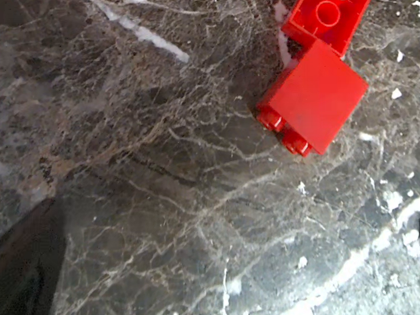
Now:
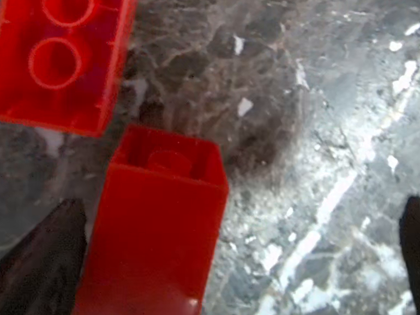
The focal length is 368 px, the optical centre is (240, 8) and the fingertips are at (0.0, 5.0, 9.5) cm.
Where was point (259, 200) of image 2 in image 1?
[395, 156]
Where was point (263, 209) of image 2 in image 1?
[396, 163]
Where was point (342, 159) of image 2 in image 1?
out of view
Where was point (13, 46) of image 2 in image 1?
out of view
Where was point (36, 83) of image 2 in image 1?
[317, 19]
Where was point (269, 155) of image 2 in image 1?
[406, 131]
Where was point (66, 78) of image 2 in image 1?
[331, 23]
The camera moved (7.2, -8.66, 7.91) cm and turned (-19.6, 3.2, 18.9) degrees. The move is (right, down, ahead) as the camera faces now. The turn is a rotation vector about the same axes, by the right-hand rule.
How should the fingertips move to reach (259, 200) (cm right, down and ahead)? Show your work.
In image 1: (395, 156)
Lens distortion: small
With the camera's turn undone = (395, 156) rotated by (19.6, -3.2, -18.9) degrees = (381, -26)
Disparity in y = -26 - 200 = -226 px
Pixels from centre = -26 - 8 = -34 px
Depth = (focal length * move down - pixels from centre * move ahead) / disparity = (368 * (-8.66) - (-34) * 7.91) / (-226) = (-3186.88 - (-268.94)) / (-226) = -2917.94 / (-226) = 12.9 cm
Right of the camera ≈ 0.7 cm
Down from the camera ≈ 6.3 cm
From the fingertips = (right, down, depth) - fingertips = (0.7, 6.3, 12.9) - (0.0, 5.0, 9.5) = (0.7, 1.3, 3.4) cm
Between the fingers? no
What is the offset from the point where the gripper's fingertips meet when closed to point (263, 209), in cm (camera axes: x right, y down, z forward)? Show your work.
In image 1: (396, 163)
Lens distortion: small
With the camera's turn undone = (396, 163) rotated by (19.6, -3.2, -18.9) degrees = (383, -21)
Disparity in y = -21 - 209 = -230 px
Pixels from centre = -21 - 8 = -29 px
Depth = (focal length * move down - pixels from centre * move ahead) / disparity = (368 * (-8.66) - (-29) * 7.91) / (-230) = (-3186.88 - (-229.39)) / (-230) = -2957.49 / (-230) = 12.9 cm
Right of the camera ≈ 0.8 cm
Down from the camera ≈ 6.6 cm
From the fingertips = (right, down, depth) - fingertips = (0.8, 6.6, 12.9) - (0.0, 5.0, 9.5) = (0.8, 1.6, 3.4) cm
Between the fingers? no
